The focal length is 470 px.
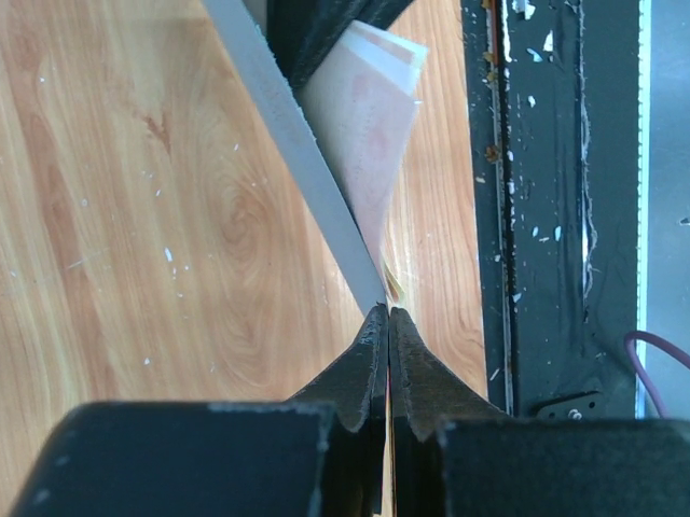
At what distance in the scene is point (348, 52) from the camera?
0.114 meters

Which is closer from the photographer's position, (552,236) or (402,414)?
(402,414)

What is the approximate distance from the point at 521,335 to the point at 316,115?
0.964ft

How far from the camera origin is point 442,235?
0.336 m

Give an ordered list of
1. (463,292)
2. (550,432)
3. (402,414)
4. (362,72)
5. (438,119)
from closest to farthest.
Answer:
(550,432) → (402,414) → (362,72) → (438,119) → (463,292)

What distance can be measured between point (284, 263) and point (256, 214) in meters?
0.037

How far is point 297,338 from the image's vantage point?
32.7 cm

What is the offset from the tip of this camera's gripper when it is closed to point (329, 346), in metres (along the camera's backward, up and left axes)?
(-0.184, -0.043, 0.025)

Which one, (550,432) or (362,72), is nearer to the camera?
(550,432)

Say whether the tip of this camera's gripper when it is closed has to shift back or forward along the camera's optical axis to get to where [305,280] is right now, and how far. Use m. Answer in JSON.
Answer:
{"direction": "forward", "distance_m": 0.173}

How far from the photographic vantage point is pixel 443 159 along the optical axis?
32.7cm

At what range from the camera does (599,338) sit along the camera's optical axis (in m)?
0.372

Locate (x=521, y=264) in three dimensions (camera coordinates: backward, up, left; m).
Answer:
(-0.352, -0.005, -0.138)

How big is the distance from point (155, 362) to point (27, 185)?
0.414ft

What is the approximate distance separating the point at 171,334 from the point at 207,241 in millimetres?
64

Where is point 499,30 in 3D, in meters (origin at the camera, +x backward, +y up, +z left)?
(-0.323, 0.163, -0.110)

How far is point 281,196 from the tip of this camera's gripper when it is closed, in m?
0.180

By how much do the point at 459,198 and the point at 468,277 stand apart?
60 mm

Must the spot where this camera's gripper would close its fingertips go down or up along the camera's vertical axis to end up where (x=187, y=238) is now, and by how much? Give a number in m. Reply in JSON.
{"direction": "up", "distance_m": 0.031}

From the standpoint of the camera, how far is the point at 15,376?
0.974ft

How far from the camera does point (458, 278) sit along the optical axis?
13.55 inches

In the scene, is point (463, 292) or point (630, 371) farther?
point (630, 371)

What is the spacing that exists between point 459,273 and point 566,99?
15.5cm

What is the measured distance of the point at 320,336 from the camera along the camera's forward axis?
33.0 centimetres

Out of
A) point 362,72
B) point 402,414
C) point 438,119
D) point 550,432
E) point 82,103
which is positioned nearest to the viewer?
point 550,432

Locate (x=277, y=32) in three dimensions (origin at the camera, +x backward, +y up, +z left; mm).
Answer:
(-126, 60, 18)

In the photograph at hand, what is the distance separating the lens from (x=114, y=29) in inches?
10.95
